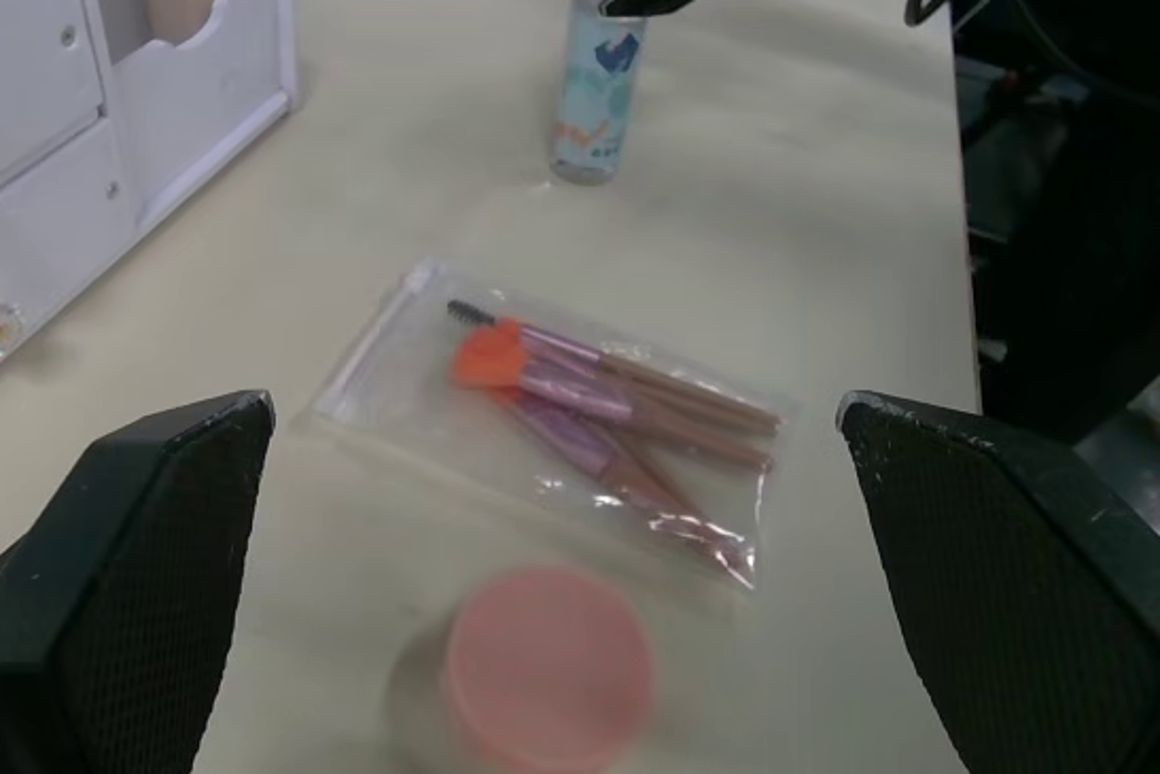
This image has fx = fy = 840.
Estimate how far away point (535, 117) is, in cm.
44.5
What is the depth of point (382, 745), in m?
0.214
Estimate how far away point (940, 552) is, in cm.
8.1
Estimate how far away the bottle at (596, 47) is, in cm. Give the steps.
Physical size ≈ 3.1 cm
Edge pixels: (568, 44), (639, 54)
Apparent size = √((639 - 568)² + (54 - 44)²) = 72 px
Distance = focal length · physical size / apparent size = 840 · 3.1 / 72 = 36.2 cm
